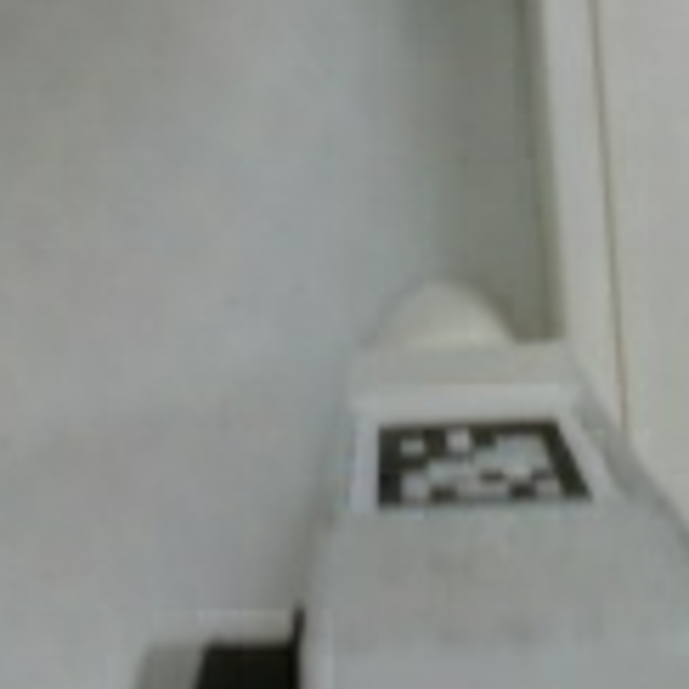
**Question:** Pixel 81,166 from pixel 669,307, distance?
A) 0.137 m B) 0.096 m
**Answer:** B

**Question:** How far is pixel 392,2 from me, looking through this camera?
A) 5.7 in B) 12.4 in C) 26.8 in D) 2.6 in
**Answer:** A

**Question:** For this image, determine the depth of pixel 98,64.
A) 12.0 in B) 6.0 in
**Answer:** B

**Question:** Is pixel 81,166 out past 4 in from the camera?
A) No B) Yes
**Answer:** B

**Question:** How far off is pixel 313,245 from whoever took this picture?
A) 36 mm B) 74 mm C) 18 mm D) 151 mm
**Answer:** D

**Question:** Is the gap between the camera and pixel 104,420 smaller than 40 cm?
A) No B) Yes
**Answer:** B

